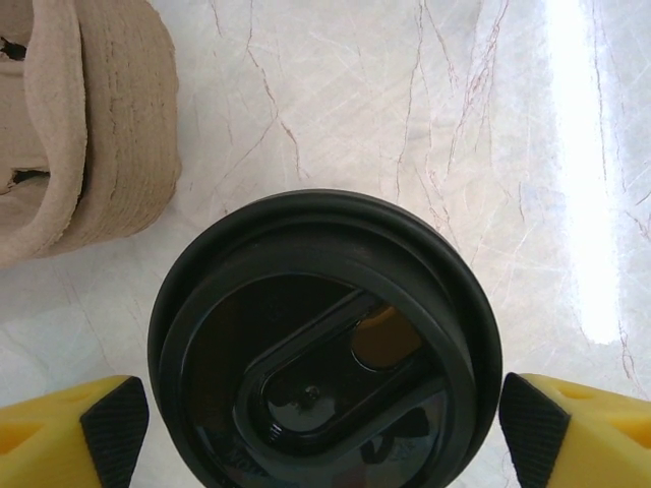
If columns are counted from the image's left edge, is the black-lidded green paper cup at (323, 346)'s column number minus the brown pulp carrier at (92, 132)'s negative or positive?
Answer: Positive.
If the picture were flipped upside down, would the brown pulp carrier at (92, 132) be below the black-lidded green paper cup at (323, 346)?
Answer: Yes.
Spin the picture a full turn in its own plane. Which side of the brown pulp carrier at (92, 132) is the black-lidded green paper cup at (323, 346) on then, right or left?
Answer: Right.
